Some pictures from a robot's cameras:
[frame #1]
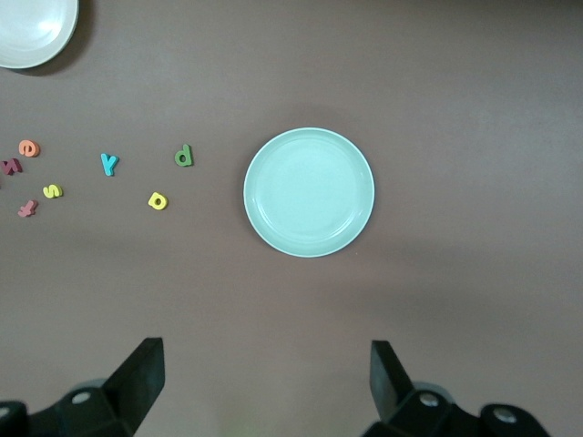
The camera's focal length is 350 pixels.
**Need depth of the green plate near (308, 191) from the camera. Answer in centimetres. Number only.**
55.7

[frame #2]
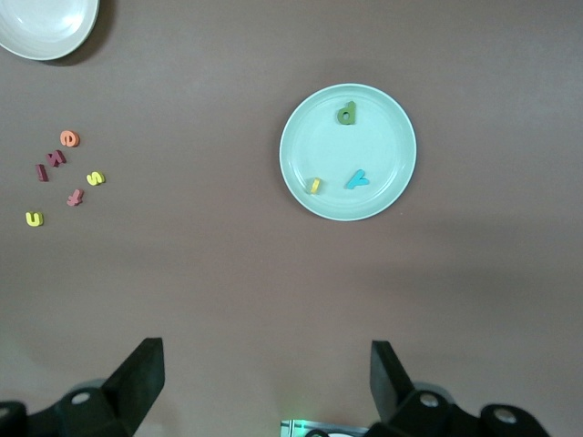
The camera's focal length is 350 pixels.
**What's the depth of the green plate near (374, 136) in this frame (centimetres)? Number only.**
52.4

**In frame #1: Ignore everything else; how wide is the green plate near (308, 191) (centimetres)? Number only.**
20.0

